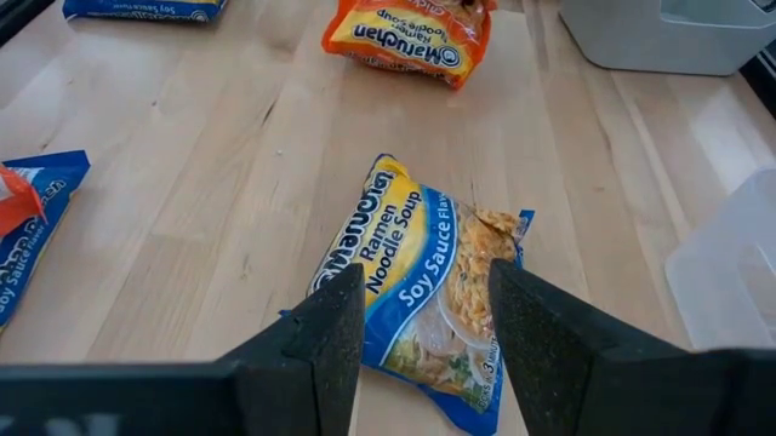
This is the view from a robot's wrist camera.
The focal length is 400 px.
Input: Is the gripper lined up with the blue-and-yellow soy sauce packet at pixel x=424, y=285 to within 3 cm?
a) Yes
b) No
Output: b) No
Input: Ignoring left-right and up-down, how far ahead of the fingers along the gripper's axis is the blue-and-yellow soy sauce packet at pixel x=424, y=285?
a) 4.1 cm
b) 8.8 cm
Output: b) 8.8 cm
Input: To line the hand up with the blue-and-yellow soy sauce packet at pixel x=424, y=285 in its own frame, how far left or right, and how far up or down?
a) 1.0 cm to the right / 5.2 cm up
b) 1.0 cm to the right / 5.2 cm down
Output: b) 1.0 cm to the right / 5.2 cm down
